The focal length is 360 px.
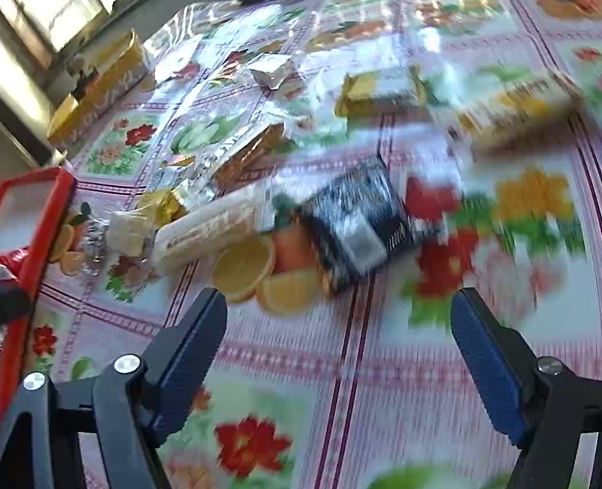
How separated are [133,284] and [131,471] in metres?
0.225

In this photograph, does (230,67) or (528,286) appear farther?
(230,67)

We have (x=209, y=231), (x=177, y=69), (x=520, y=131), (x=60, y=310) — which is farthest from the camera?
(x=177, y=69)

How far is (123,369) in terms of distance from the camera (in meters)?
0.076

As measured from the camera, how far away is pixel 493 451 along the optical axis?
4.09 inches

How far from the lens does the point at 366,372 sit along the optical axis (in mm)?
146

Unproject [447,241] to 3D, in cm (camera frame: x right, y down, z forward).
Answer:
(6.9, 0.0, 15.9)

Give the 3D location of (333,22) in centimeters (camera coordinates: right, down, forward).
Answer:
(3.2, -24.7, 34.2)

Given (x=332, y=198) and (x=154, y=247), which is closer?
(x=332, y=198)

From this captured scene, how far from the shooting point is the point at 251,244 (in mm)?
216

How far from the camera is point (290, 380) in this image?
15.9 centimetres

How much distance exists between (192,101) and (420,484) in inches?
15.82

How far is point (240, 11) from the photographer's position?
19.20 inches

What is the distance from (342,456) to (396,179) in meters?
0.145

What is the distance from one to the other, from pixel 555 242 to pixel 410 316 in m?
0.075

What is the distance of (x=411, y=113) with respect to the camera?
21.3cm

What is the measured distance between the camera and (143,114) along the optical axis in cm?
37.8

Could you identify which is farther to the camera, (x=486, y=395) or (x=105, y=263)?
(x=105, y=263)

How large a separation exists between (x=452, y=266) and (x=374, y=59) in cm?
20.3

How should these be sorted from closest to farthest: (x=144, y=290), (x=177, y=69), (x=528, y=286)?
(x=528, y=286) < (x=144, y=290) < (x=177, y=69)

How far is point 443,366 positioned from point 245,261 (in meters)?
0.127

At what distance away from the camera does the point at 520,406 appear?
62 mm

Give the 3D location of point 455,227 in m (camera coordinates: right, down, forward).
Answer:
(0.074, -0.007, 0.160)
